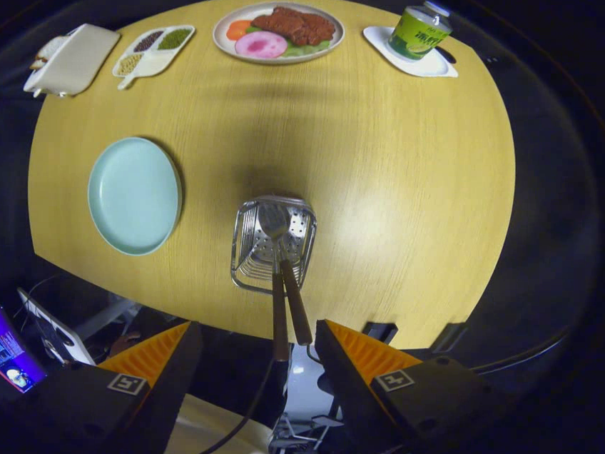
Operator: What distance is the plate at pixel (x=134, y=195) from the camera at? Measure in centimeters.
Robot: That's 29.9 cm.
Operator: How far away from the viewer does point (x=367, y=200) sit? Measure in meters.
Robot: Depth: 0.298 m.
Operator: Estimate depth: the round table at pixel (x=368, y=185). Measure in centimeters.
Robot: Maybe 29.3 cm.
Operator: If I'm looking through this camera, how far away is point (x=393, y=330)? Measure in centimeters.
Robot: Around 32.2 cm.
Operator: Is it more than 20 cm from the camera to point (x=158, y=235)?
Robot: yes
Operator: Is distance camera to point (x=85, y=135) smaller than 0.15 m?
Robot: no
